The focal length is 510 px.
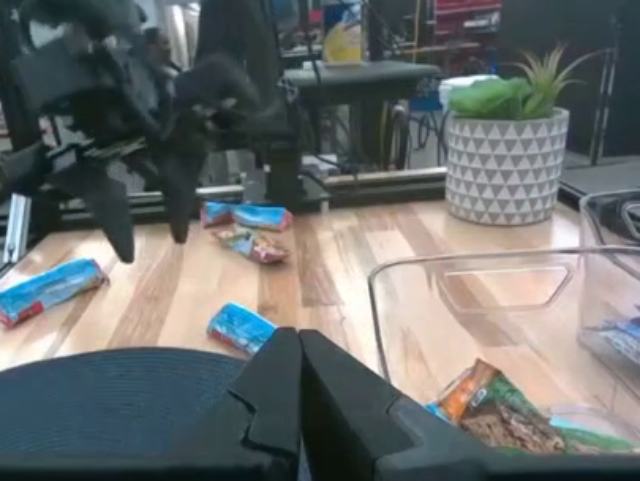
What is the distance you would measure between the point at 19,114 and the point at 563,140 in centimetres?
68.5

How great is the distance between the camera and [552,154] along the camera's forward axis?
63.0cm

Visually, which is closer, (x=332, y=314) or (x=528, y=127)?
(x=332, y=314)

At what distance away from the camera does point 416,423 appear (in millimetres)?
67

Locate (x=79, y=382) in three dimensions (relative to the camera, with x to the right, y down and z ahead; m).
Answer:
(-0.188, 0.111, 0.376)

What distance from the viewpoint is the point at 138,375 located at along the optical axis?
1.248 ft

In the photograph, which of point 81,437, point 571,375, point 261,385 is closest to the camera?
point 261,385

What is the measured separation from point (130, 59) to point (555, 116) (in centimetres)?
49.8

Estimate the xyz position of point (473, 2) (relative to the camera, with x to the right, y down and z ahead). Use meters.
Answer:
(1.125, -1.779, 4.082)

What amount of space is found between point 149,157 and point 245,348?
0.562 ft

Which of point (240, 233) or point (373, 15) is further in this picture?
point (373, 15)

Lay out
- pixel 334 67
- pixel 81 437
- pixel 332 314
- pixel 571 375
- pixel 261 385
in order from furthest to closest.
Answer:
1. pixel 334 67
2. pixel 332 314
3. pixel 571 375
4. pixel 81 437
5. pixel 261 385

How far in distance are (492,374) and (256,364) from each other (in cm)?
26.8

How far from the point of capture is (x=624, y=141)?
3930mm

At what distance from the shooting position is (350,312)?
1.548 feet

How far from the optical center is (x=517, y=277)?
0.526m

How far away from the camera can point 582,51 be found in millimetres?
3800

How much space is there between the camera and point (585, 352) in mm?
405

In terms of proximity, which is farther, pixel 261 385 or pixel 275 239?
pixel 275 239

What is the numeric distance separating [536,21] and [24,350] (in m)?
4.138

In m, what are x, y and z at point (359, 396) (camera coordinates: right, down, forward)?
(0.005, 0.022, 0.074)

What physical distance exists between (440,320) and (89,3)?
0.359 metres

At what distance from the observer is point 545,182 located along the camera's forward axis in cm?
64.2
